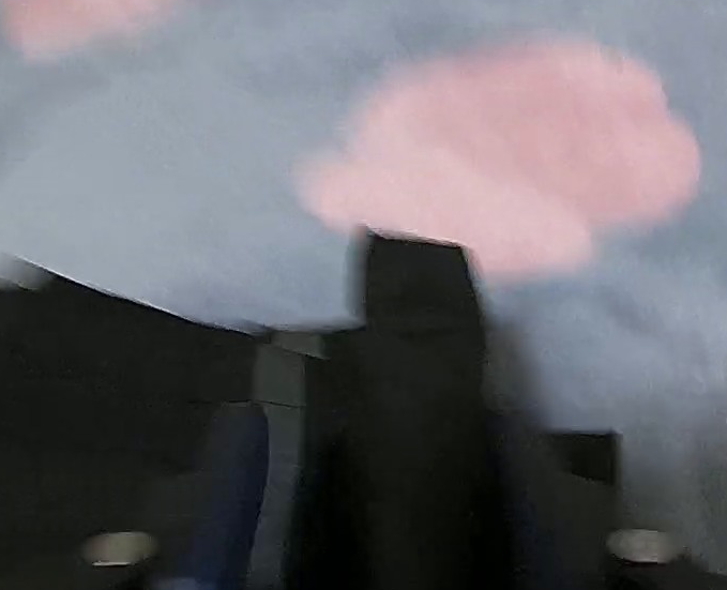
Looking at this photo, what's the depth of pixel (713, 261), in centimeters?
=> 21.4 centimeters
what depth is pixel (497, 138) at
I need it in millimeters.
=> 279 millimeters
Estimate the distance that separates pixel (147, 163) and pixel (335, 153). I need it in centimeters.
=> 11.2 centimeters
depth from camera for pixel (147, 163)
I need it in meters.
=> 0.342 meters
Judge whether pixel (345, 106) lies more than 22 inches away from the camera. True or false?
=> false
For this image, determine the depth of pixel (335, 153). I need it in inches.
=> 12.0 inches
